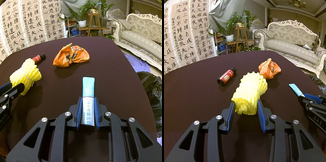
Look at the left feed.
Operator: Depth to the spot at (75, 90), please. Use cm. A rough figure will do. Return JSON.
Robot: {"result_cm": 14}
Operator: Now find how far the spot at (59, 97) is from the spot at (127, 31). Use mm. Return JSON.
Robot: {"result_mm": 1690}
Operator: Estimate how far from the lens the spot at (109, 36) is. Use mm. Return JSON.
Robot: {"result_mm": 1295}
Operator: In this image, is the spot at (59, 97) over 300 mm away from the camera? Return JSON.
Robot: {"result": false}
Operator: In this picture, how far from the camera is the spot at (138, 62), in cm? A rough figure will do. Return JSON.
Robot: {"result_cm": 112}
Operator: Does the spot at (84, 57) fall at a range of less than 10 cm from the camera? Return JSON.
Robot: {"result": false}
